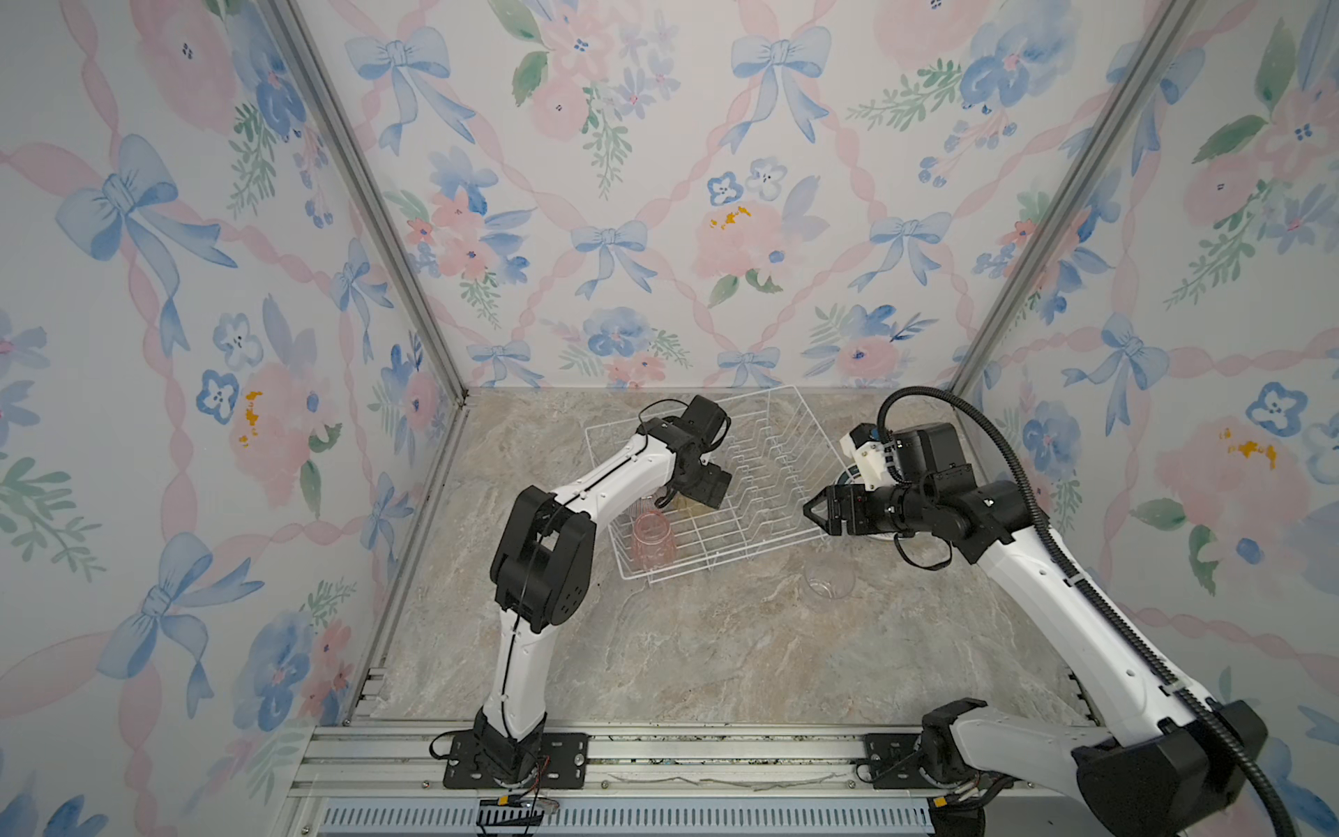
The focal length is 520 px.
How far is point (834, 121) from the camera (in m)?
0.83
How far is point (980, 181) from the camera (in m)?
0.90
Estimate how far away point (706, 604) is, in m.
0.91
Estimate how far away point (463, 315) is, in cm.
110.4
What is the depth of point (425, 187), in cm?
89.9
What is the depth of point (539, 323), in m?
1.12
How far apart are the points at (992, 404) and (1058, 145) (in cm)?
50.9
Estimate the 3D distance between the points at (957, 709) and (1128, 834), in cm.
25.4
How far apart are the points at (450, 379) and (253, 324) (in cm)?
54.9
